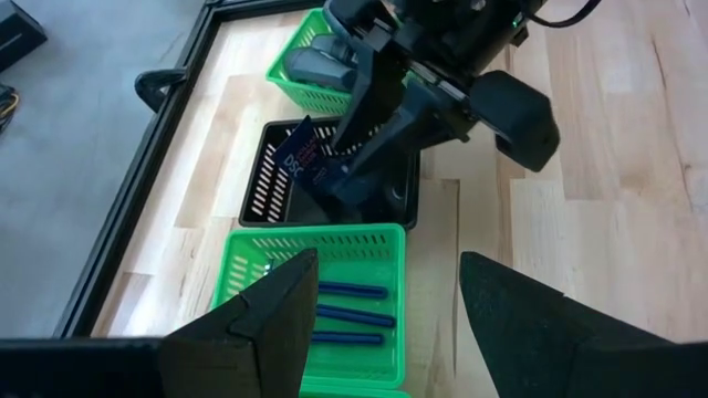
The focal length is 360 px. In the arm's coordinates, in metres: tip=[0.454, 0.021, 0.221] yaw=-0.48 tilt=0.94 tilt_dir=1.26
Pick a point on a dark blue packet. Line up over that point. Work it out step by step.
Dark blue packet: at (301, 160)
Where the gripper would land: (432, 364)
Error right in the image: about -0.085 m
Error up in the image: about 0.145 m
Image right, in the arm's axes = (cos(yaw), sin(yaw)) = (cos(-0.48), sin(-0.48)) = (0.887, -0.462)
Image up, in the arm's axes = (-sin(yaw), cos(yaw)) = (0.462, 0.887)
Move = error right * image right + error up * image up = -0.085 * (0.887, -0.462) + 0.145 * (0.462, 0.887) = (-0.008, 0.168) m
Target = tip + move = (0.454, 0.021) + (-0.008, 0.168) = (0.446, 0.189) m
Distance to move = sqrt((-0.008)^2 + 0.168^2) = 0.168 m
Lined up already (within 0.02 m)? 0.168 >= 0.02, so no
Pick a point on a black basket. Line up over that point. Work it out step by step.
Black basket: at (267, 182)
Where the gripper would land: (432, 364)
Error right in the image: about -0.138 m
Error up in the image: about 0.161 m
Image right, in the arm's axes = (cos(yaw), sin(yaw)) = (cos(-0.48), sin(-0.48)) = (0.887, -0.462)
Image up, in the arm's axes = (-sin(yaw), cos(yaw)) = (0.462, 0.887)
Move = error right * image right + error up * image up = -0.138 * (0.887, -0.462) + 0.161 * (0.462, 0.887) = (-0.048, 0.207) m
Target = tip + move = (0.454, 0.021) + (-0.048, 0.207) = (0.406, 0.228) m
Distance to move = sqrt((-0.048)^2 + 0.207^2) = 0.212 m
Lined up already (within 0.02 m)? 0.212 >= 0.02, so no
